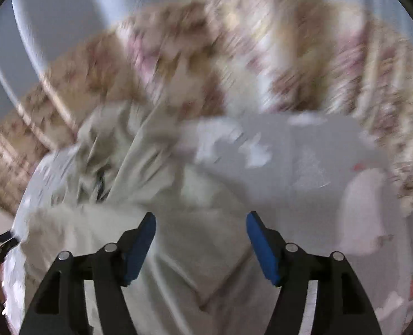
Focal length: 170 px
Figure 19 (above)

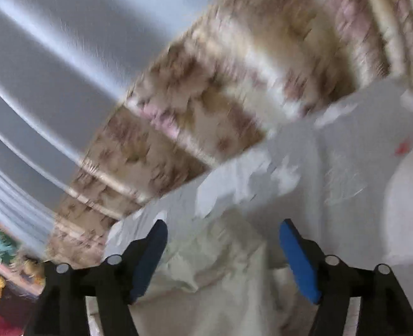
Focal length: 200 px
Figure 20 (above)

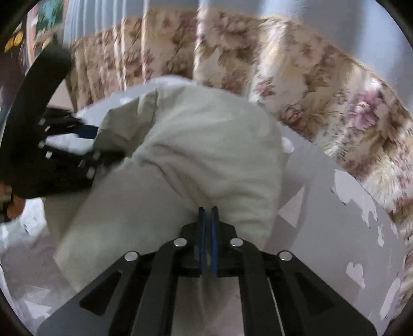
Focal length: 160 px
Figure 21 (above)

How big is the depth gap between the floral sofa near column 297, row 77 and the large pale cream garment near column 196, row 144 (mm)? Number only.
142
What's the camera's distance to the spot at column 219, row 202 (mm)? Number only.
126
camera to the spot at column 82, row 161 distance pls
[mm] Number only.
114
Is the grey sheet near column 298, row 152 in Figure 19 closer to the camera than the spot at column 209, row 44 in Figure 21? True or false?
True
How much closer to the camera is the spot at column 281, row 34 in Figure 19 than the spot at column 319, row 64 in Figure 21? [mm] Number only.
37
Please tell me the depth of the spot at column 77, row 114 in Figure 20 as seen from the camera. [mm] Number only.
419
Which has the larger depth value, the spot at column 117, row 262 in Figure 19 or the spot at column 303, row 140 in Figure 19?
spot at column 303, row 140 in Figure 19
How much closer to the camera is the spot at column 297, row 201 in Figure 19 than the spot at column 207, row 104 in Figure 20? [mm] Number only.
224
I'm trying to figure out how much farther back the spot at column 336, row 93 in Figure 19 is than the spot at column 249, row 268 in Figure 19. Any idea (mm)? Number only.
110
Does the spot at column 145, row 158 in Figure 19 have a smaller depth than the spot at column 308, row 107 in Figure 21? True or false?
True
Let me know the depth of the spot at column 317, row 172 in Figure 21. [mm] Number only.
254
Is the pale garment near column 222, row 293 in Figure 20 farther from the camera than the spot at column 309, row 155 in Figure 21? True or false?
False
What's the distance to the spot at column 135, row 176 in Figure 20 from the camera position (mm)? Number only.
538
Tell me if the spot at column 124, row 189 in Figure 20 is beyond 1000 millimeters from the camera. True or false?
False
